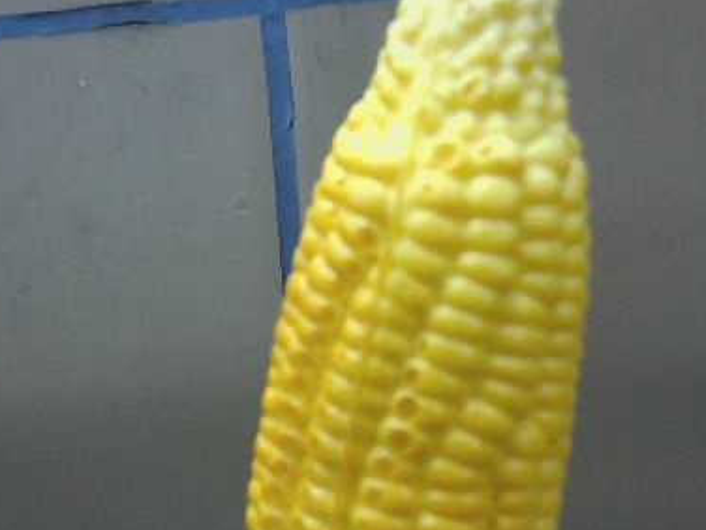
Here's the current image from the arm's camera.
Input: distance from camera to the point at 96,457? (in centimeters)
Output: The point at 96,457 has a depth from the camera of 38.1cm.
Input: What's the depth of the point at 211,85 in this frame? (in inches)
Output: From the viewpoint of this photo, the point at 211,85 is 14.2in away.
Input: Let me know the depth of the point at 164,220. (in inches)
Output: Seen from the camera, the point at 164,220 lies at a depth of 14.5in.
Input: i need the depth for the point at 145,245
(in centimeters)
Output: The estimated depth of the point at 145,245 from the camera is 37.0cm.
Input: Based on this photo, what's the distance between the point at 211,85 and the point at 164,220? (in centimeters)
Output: Measured in 3D, the distance from the point at 211,85 to the point at 164,220 is 6.0cm.
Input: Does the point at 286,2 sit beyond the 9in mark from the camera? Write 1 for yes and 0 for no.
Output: 1
